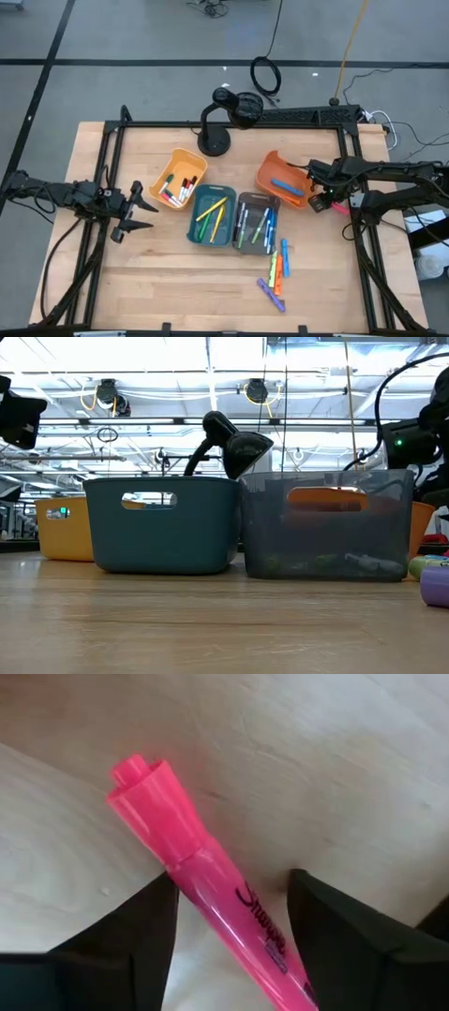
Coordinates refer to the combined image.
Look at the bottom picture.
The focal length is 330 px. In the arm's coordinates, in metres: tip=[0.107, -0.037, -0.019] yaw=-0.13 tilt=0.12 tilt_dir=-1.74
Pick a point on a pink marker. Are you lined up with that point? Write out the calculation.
Pink marker: at (195, 862)
Where the gripper would land: (228, 883)
Gap right in the image ≈ -0.010 m
Gap up in the image ≈ 0.016 m
Image right, in the arm's axes = (cos(yaw), sin(yaw)) = (cos(-0.13), sin(-0.13)) = (0.992, -0.130)
Image up, in the arm's axes = (-sin(yaw), cos(yaw)) = (0.130, 0.992)
Move = gap right * image right + gap up * image up = -0.010 * (0.992, -0.130) + 0.016 * (0.130, 0.992) = (-0.008, 0.017) m
Target = tip + move = (0.107, -0.037) + (-0.008, 0.017) = (0.099, -0.020) m
Distance to move = sqrt((-0.008)^2 + 0.017^2) = 0.019 m
Lined up (within 0.02 m)? 0.019 < 0.02, so yes
